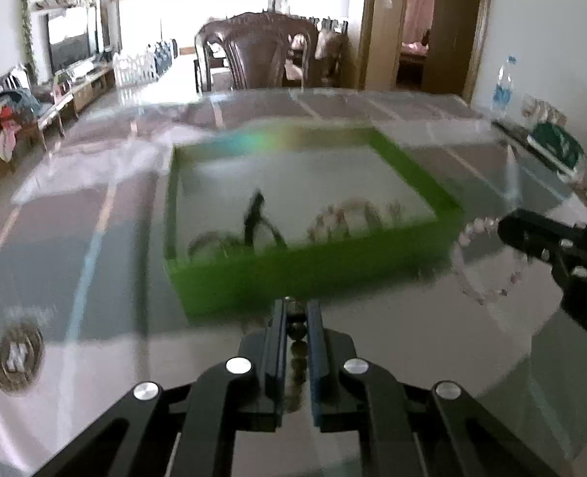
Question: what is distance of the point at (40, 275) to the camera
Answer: 26.5 cm

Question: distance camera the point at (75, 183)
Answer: 40.7 cm

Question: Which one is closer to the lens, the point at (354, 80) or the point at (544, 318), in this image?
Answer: the point at (544, 318)

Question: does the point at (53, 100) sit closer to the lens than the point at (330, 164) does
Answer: no

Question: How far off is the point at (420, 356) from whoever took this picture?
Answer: 23.1 cm

